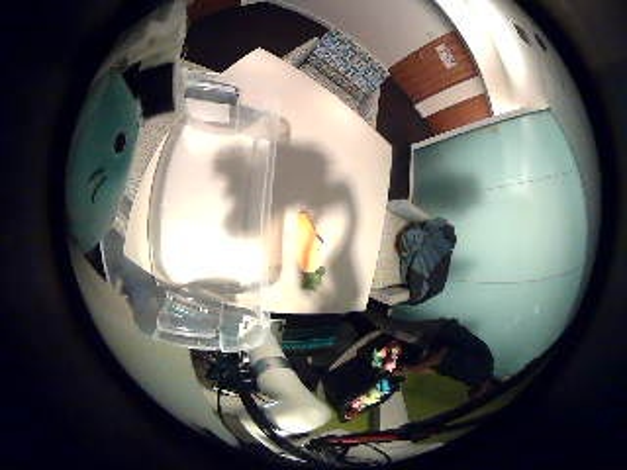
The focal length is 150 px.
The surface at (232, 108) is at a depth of 23.1 cm.
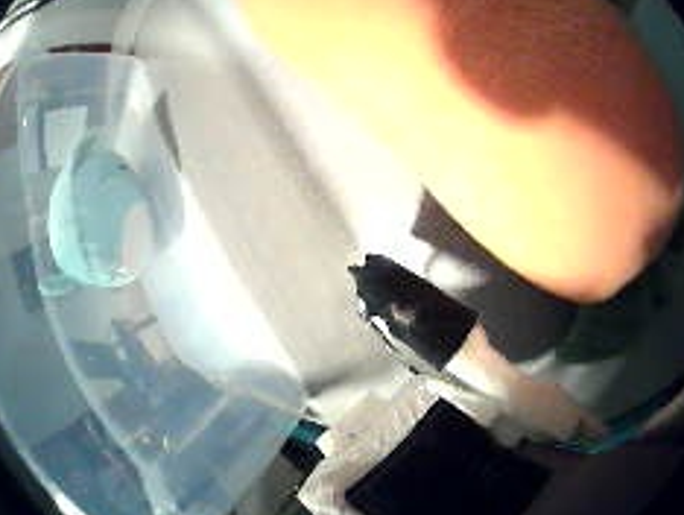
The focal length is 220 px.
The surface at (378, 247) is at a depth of 9.4 cm.
